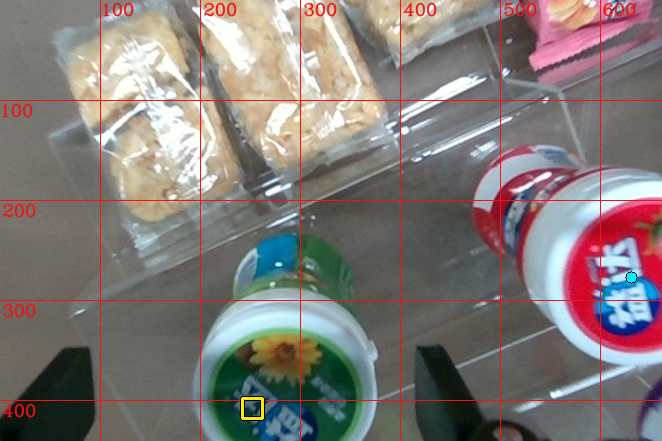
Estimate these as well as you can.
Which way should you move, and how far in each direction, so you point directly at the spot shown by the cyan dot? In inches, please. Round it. Right: 4 in; up: 1 in
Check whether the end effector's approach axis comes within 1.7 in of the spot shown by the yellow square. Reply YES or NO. YES
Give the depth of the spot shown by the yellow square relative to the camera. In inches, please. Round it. 6 in
